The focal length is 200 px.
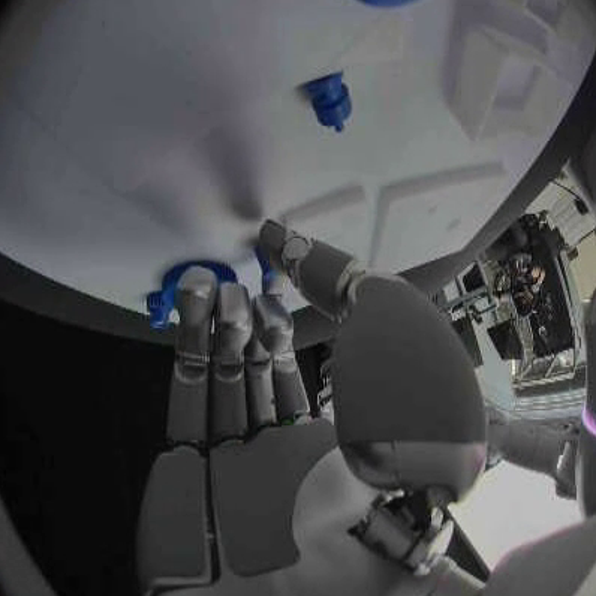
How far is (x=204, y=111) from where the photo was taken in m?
0.059

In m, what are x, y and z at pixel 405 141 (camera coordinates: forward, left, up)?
(0.086, -0.056, 0.068)

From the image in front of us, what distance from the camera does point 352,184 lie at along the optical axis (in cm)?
11.1

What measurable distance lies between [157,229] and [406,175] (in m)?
0.153

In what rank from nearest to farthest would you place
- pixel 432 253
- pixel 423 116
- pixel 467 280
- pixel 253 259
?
pixel 423 116 → pixel 253 259 → pixel 432 253 → pixel 467 280

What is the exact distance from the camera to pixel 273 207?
0.373 ft

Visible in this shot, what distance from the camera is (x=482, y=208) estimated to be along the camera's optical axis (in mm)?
141

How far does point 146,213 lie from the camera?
8.7cm

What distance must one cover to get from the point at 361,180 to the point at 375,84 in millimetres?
50

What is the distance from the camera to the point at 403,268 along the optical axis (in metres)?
0.252

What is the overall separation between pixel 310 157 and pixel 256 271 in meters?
0.099

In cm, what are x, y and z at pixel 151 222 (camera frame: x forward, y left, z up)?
(9.4, 8.2, 3.4)

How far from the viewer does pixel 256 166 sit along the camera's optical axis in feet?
0.289

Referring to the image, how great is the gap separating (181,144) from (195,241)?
0.197 feet

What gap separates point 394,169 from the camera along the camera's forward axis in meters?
0.103

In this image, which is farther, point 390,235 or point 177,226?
point 390,235

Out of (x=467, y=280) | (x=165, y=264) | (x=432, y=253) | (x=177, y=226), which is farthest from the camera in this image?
(x=467, y=280)

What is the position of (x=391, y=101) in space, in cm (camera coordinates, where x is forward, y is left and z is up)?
(6.7, -4.0, 7.1)

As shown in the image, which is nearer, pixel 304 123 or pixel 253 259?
pixel 304 123

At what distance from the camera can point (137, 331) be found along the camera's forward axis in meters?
0.224

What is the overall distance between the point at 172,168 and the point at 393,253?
0.648 ft

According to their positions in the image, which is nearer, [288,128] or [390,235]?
[288,128]

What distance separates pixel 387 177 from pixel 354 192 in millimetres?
23
